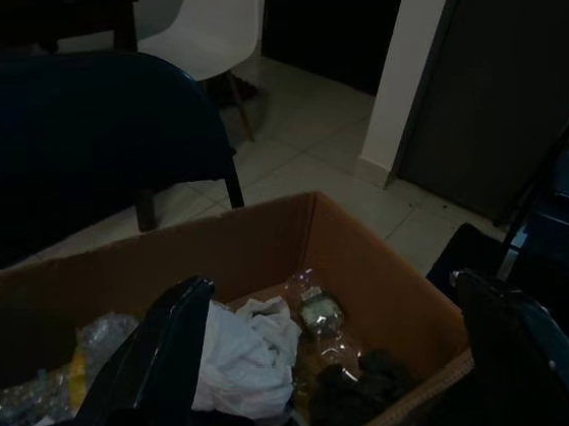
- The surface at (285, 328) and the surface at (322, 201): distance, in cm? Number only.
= 19.0
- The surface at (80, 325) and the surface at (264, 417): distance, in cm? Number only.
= 24.6
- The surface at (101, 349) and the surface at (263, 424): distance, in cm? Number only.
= 20.6
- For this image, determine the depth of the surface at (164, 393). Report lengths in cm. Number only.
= 7.5
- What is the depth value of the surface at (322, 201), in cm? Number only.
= 62.2
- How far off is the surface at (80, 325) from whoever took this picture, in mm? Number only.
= 511
